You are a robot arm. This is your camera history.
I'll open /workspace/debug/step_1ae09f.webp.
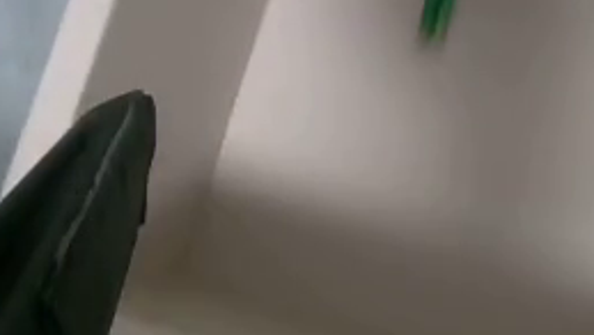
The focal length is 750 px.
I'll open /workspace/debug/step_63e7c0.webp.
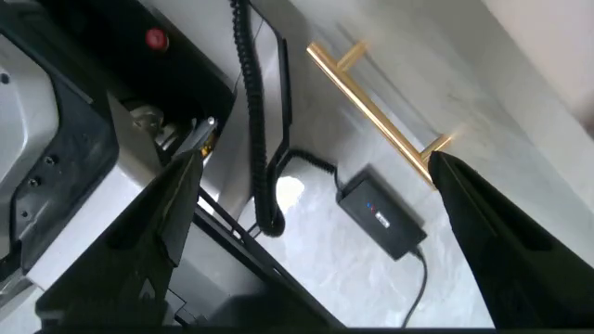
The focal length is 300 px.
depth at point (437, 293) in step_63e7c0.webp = 79 cm
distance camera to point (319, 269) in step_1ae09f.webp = 40 cm
